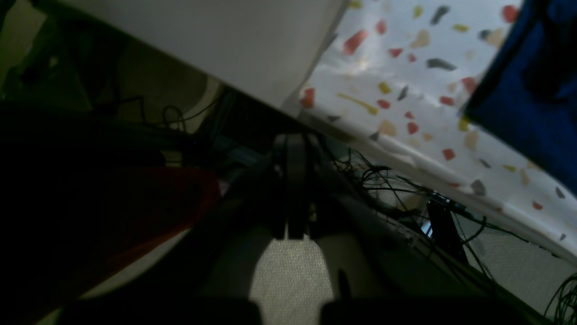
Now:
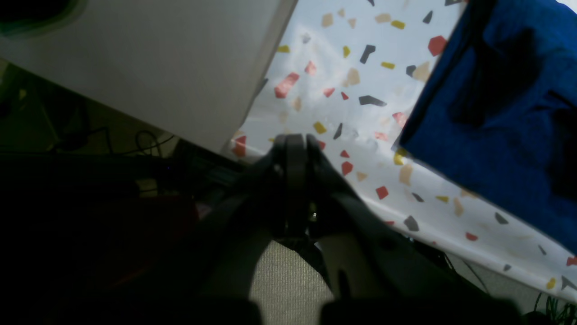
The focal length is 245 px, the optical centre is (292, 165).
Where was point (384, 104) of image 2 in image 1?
[453, 68]
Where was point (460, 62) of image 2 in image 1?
[539, 29]
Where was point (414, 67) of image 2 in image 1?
[488, 32]
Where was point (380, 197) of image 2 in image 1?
[447, 158]
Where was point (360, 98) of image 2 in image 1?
[429, 61]
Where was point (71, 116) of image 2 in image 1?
[102, 88]
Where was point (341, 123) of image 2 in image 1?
[406, 85]
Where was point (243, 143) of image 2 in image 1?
[311, 95]
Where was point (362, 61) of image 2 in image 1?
[434, 23]
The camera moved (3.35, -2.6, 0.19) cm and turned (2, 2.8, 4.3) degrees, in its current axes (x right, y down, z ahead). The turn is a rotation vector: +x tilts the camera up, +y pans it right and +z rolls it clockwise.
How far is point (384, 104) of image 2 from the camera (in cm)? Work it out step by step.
In image 1: (453, 68)
Lens distortion: small
With the camera's turn undone = (453, 68) rotated by (-2, -2.8, -4.3) degrees = (427, 70)
Parallax in x = 427 − 384 = 43 px
Pixels from centre = 427 − 292 = 135 px
Depth = (focal length × move right − pixels from centre × move ahead) ÷ parallax = (245 × 3.35 − 135 × 0.19) ÷ 43 = (820.75 − 25.65) ÷ 43 = 795.1 ÷ 43 = 18.5 cm
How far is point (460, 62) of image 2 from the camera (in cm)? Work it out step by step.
In image 1: (539, 29)
Lens distortion: too large to triangulate
Estimated depth ≈ 17.2 cm
